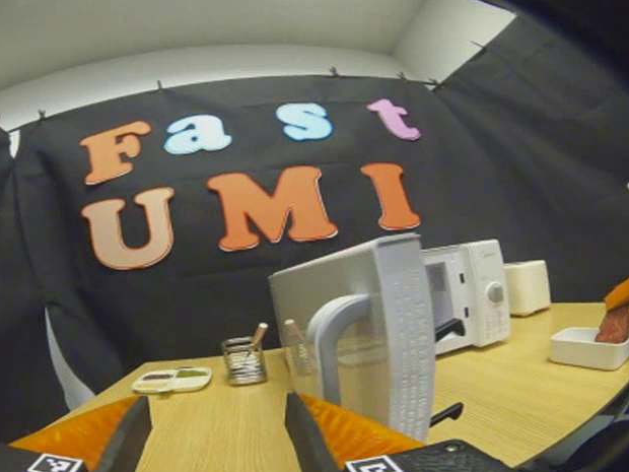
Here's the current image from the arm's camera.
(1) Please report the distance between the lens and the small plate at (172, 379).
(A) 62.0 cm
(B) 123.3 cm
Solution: A
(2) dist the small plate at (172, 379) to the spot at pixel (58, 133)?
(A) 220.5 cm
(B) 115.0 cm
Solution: B
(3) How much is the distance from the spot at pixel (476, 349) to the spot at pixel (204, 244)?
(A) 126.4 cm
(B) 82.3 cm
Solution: B
